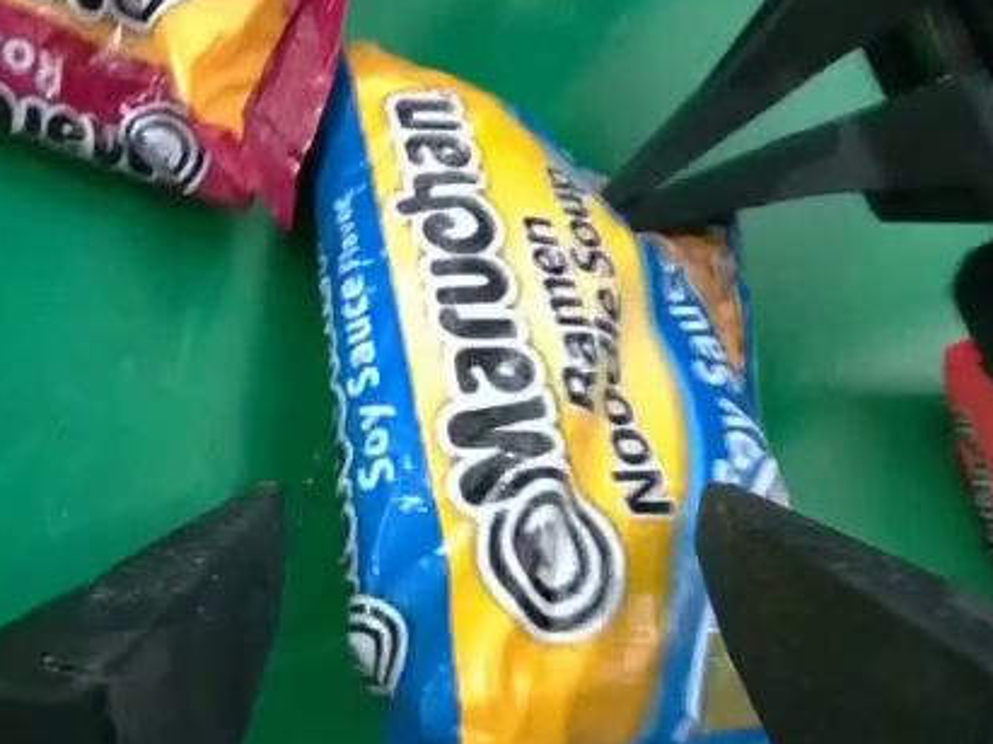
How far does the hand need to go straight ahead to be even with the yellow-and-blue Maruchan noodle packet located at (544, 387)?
0.9 cm

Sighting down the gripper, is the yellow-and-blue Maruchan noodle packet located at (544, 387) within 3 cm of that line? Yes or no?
yes

